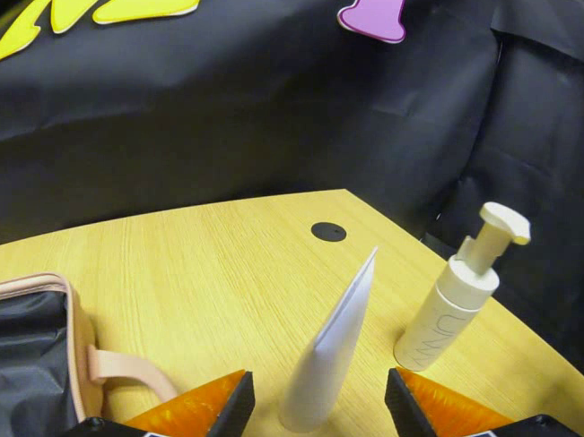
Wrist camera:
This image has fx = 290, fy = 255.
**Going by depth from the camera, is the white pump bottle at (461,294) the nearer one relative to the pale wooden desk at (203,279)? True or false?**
True.

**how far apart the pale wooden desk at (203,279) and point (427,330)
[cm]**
23.7

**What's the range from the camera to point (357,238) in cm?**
42.1

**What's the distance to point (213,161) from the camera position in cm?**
43.2

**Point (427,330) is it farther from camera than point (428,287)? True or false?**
False.

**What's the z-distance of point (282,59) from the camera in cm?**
37.5

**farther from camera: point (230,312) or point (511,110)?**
point (511,110)

